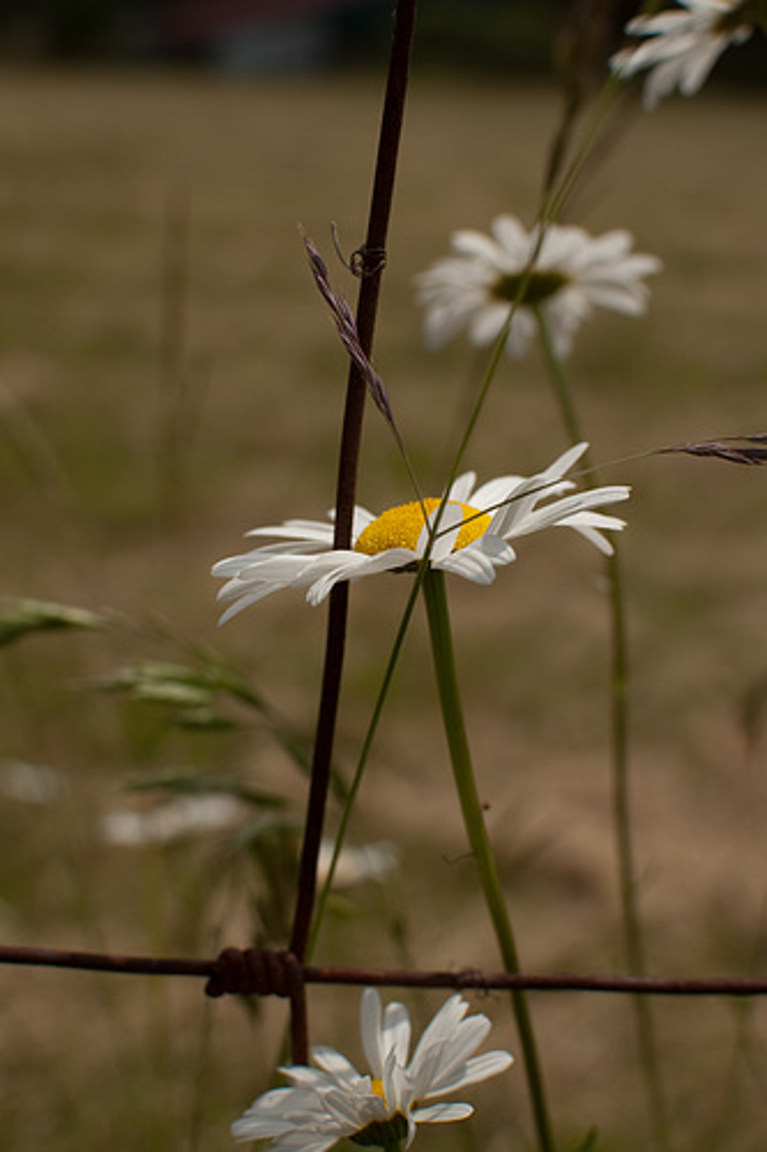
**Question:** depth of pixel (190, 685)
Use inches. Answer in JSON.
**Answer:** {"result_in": 12.0}

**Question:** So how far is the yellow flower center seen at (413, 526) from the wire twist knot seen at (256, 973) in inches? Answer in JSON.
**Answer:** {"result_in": 2.3}

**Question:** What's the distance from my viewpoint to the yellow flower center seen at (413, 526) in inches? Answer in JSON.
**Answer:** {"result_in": 10.0}

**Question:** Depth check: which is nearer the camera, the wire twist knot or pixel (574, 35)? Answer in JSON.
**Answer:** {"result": "wire twist knot"}

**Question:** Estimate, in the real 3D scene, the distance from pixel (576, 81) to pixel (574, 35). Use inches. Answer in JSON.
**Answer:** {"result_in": 0.4}

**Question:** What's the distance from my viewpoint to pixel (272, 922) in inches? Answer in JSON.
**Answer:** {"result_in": 12.4}

